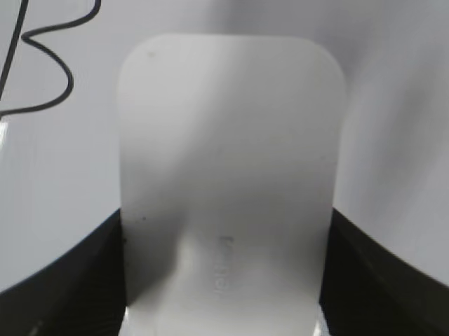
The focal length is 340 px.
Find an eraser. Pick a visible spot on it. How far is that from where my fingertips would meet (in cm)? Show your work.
Where the fingertips would meet: pixel (222, 227), depth ≈ 12.1 cm
Eraser: pixel (228, 182), depth ≈ 9.6 cm
Forward = object depth − fingertip depth = 9.6 − 12.1 = -2.5 cm
Right of the fingertips ≈ 0.2 cm
Down from the fingertips ≈ -1.8 cm
Distance = √(forward² + right² + down²) = √((-2.5)² + 0.2² + (-1.8)²) = 3.1 cm
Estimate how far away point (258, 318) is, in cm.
10.3
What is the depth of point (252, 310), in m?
0.102
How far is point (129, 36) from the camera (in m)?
0.206
